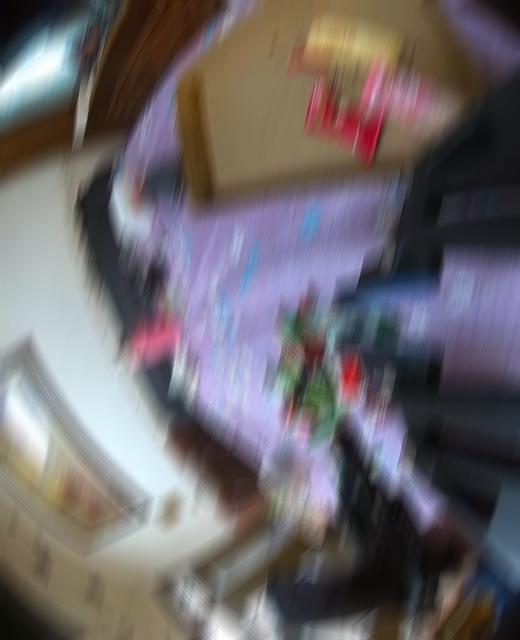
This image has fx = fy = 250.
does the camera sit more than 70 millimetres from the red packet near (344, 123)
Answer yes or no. yes
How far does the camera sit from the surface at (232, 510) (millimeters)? about 1108 millimetres
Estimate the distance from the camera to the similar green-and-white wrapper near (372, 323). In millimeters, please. about 112 millimetres
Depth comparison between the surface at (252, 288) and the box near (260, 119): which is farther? the surface at (252, 288)
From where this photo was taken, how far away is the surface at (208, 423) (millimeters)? about 1712 millimetres
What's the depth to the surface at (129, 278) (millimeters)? about 1274 millimetres
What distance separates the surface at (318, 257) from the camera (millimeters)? about 212 millimetres
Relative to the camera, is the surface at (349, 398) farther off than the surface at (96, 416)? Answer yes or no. no
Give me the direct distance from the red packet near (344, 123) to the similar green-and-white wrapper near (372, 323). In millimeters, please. about 136 millimetres
